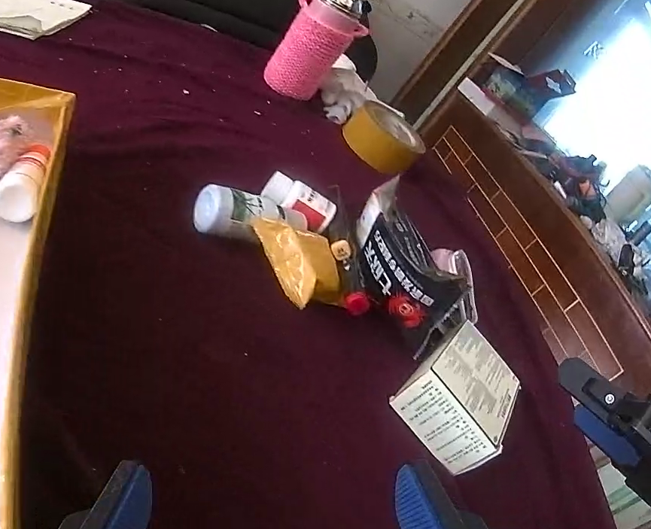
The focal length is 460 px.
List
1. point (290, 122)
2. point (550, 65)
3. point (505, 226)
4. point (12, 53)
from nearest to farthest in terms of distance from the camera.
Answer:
point (12, 53), point (290, 122), point (505, 226), point (550, 65)

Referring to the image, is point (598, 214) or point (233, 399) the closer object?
point (233, 399)

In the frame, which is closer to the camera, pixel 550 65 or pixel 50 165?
pixel 50 165

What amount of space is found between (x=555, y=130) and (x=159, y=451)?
162.5 cm

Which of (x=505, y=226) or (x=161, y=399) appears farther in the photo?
(x=505, y=226)

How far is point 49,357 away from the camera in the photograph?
0.593ft

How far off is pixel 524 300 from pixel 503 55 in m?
1.236

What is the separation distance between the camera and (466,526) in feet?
0.264

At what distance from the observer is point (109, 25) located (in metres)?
0.496

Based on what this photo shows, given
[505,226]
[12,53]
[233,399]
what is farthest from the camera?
[505,226]

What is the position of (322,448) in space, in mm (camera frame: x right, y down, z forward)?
(0, 99, 237)

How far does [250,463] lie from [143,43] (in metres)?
0.514

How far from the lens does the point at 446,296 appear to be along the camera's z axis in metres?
0.307

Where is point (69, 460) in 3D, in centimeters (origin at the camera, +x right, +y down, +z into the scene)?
(-10.4, 7.7, 15.5)

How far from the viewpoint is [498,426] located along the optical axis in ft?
0.914

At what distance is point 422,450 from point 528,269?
971 mm

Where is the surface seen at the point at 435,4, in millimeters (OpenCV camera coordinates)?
(497, -1143, 1748)

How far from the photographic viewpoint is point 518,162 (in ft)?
4.006

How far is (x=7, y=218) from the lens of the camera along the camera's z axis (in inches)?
8.14

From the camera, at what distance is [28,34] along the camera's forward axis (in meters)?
0.373

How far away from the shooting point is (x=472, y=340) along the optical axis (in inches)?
13.24

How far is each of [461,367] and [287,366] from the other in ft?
0.394

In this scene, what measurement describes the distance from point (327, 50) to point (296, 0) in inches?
43.48
